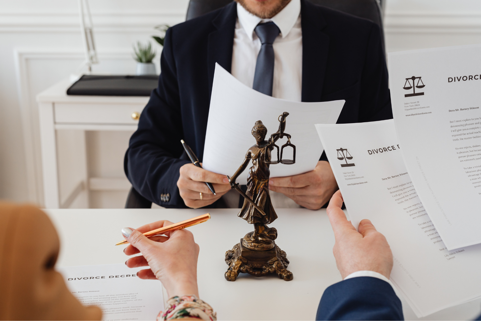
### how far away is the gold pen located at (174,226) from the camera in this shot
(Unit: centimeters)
approx. 72.2 cm

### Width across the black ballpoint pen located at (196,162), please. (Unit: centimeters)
approx. 1.0 cm

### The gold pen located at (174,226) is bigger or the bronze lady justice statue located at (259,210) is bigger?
the bronze lady justice statue

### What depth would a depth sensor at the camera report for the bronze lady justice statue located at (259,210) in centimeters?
approx. 72.4 cm

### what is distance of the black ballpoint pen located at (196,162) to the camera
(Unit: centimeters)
approx. 92.7 cm

